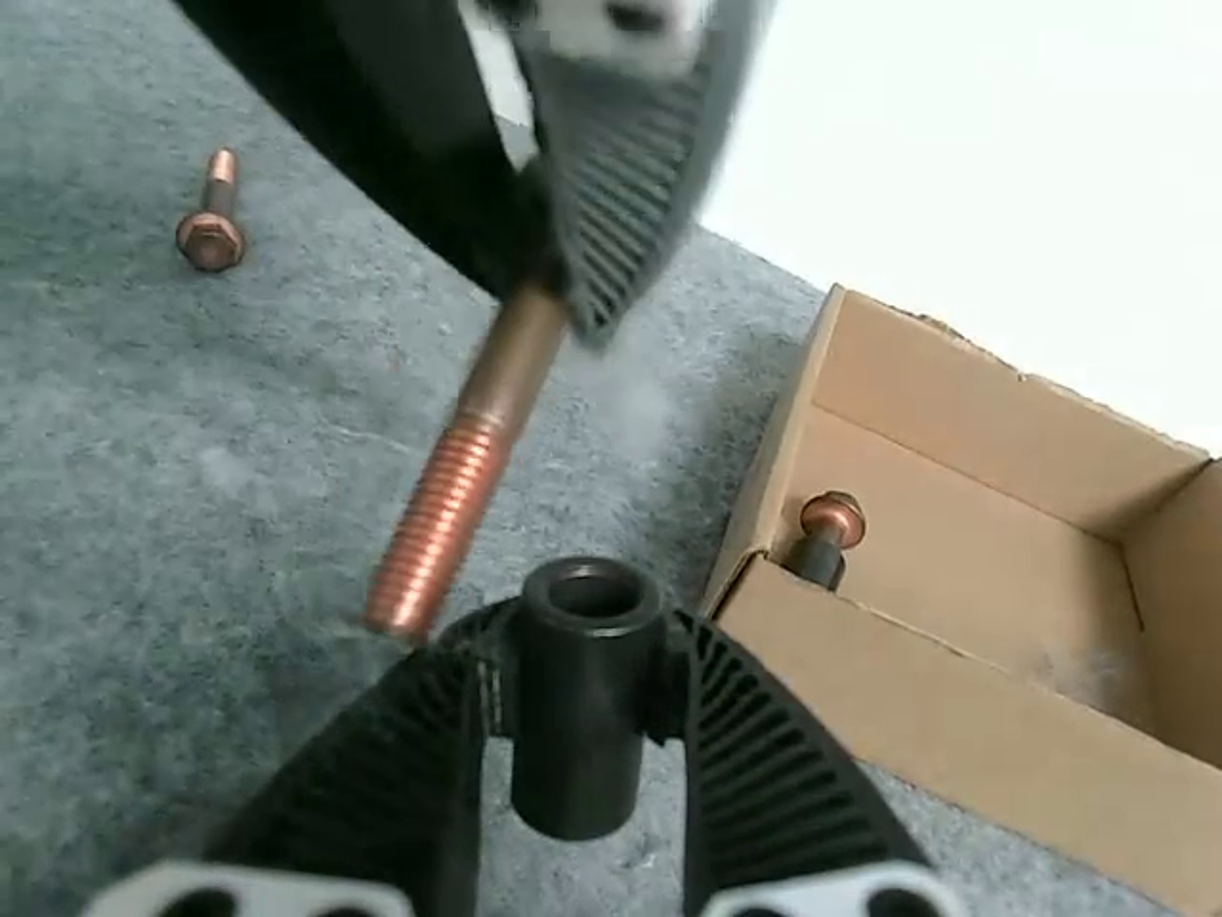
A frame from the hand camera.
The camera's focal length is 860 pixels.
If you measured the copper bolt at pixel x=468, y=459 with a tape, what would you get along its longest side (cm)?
around 4.8 cm
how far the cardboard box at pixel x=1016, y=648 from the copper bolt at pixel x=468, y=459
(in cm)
around 22.6 cm
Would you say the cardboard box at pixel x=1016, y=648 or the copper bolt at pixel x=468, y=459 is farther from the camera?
the cardboard box
